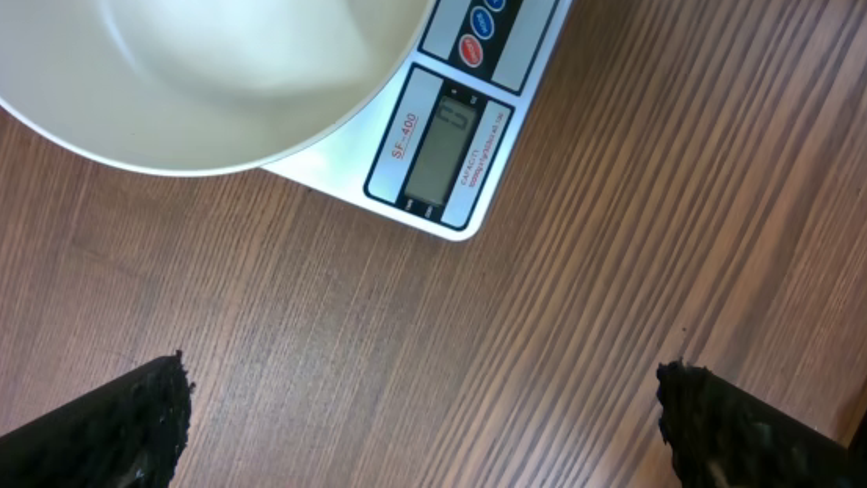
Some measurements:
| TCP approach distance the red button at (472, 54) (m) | 0.18 |
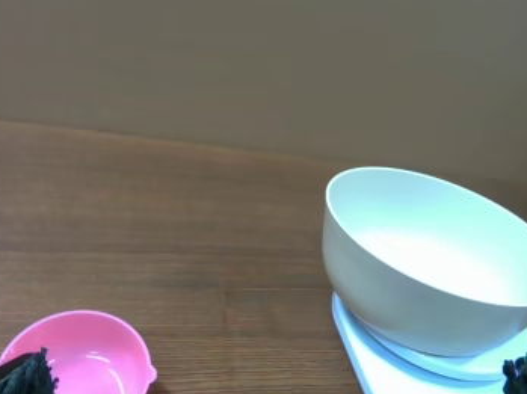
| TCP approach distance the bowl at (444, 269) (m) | 0.27 |
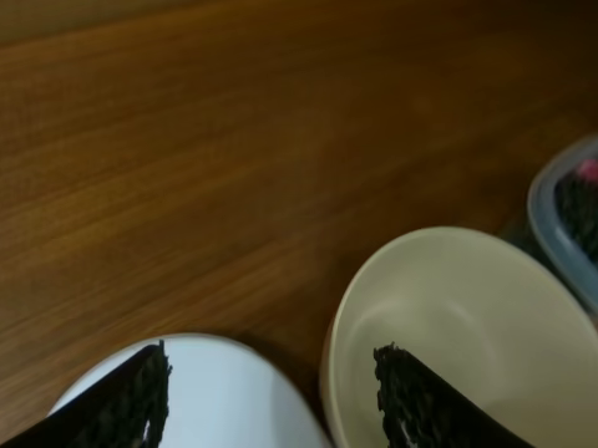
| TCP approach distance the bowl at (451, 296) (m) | 0.16 |
